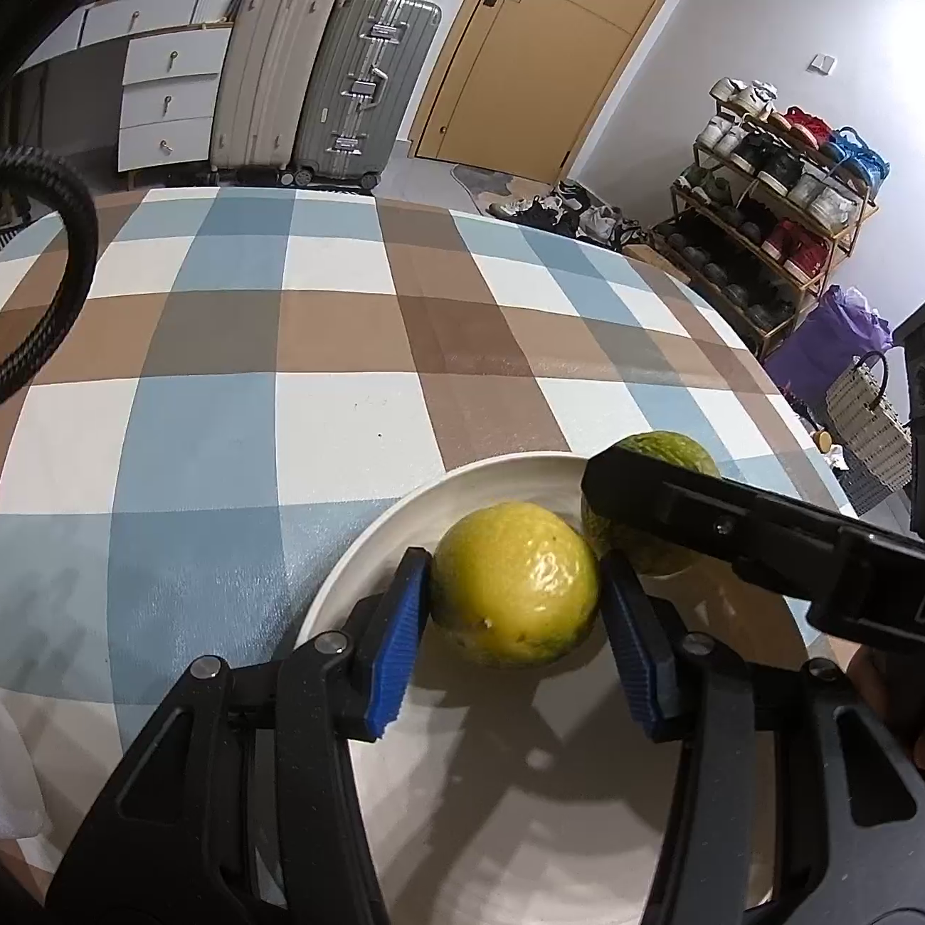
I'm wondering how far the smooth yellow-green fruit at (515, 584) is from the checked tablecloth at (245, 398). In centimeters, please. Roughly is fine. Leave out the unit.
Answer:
13
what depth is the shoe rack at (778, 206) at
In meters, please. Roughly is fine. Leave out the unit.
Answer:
1.17
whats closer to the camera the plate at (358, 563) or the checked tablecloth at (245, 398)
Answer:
plate
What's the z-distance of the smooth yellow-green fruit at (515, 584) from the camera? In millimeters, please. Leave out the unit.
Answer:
97
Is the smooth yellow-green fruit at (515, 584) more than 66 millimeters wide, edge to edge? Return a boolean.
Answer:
False
